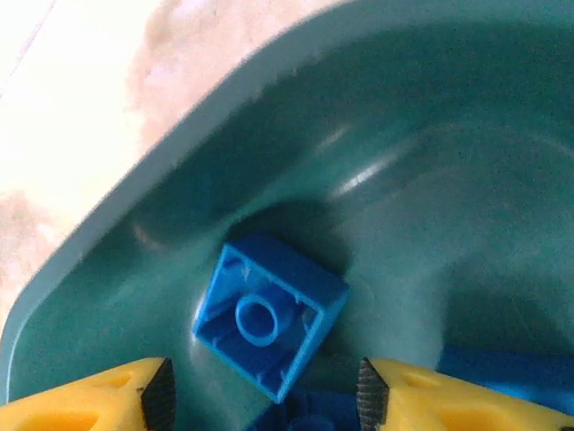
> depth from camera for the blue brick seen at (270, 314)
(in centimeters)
12.6
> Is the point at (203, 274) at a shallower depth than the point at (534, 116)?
no
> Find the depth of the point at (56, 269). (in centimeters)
8.9
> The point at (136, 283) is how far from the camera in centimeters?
11.6
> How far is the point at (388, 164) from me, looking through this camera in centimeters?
11.3
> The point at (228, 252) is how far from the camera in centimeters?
11.7
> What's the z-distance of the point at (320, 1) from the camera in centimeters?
12.3
